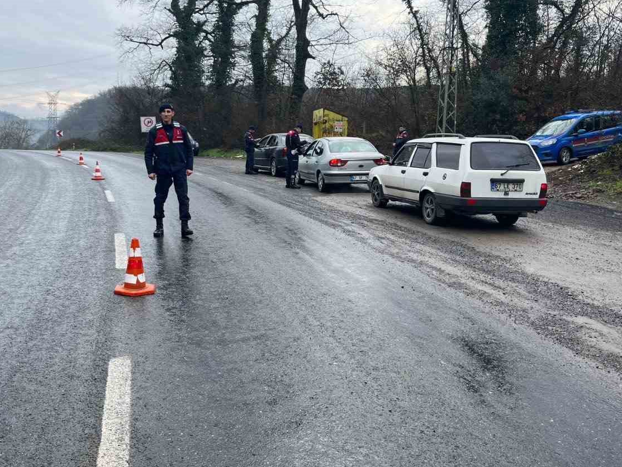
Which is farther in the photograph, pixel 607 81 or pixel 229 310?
pixel 607 81

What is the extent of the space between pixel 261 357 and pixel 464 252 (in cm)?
531

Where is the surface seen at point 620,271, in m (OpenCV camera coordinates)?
(3.95, 0.49, 8.34)

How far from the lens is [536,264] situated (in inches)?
339

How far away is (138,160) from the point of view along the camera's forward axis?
33.9 m

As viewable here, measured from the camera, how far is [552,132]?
74.4ft

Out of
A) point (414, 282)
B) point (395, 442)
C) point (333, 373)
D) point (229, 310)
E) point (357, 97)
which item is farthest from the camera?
point (357, 97)

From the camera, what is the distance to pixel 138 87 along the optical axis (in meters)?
61.1

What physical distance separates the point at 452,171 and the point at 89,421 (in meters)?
8.91

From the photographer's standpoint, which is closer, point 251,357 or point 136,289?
point 251,357

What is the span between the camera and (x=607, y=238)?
10902mm

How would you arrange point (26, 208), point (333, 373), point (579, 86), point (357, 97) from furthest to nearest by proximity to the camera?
point (357, 97), point (579, 86), point (26, 208), point (333, 373)

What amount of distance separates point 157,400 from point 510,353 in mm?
2756

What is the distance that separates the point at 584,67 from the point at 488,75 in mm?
4216

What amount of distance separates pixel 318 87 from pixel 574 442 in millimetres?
35243

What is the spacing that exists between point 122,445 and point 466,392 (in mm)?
2222

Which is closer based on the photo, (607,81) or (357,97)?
(607,81)

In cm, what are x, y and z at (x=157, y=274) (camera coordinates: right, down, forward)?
(-171, 46, 713)

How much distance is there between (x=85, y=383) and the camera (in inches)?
159

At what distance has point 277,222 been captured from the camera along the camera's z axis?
11.5m

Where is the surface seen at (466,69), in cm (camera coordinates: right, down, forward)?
(734, -777, 3081)

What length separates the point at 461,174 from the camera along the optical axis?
11133 millimetres

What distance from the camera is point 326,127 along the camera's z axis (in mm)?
32290
